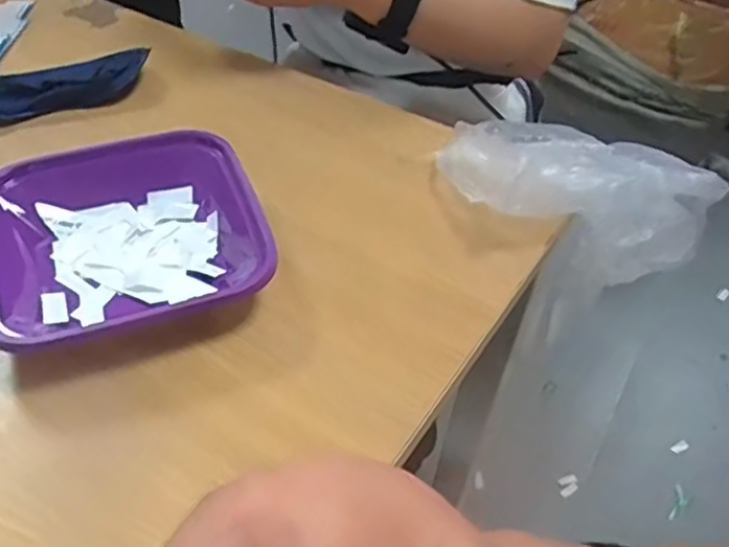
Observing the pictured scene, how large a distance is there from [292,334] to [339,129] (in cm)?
23.5

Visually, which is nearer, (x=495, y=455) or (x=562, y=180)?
(x=562, y=180)

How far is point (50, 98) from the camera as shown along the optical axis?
603mm

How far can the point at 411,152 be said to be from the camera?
1.911 feet

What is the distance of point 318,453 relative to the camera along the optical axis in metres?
0.386

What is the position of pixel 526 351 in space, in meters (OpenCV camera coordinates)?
(0.156, 0.075, 0.675)

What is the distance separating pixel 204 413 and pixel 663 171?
0.366 metres

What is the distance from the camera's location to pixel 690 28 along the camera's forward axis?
1088 millimetres

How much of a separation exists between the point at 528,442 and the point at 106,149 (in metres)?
0.837

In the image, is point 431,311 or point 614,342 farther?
point 614,342

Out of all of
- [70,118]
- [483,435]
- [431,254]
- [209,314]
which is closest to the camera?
[209,314]

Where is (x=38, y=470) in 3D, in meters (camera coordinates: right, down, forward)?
(-0.177, 0.107, 0.371)

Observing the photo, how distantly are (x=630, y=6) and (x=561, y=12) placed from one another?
0.604m

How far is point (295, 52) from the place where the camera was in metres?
0.882

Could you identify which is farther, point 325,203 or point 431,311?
point 325,203

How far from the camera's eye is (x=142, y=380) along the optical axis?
1.357 feet

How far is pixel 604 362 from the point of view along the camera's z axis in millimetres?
1192

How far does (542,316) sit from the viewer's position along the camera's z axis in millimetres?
645

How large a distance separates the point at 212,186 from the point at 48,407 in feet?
0.655

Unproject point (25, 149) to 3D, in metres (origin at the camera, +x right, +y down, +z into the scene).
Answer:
(-0.285, -0.105, 0.576)

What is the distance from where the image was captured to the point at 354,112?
629 millimetres

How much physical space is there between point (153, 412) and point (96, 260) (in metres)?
0.138

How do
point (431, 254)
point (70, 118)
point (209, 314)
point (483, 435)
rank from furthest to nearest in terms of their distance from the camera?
point (483, 435) → point (70, 118) → point (431, 254) → point (209, 314)
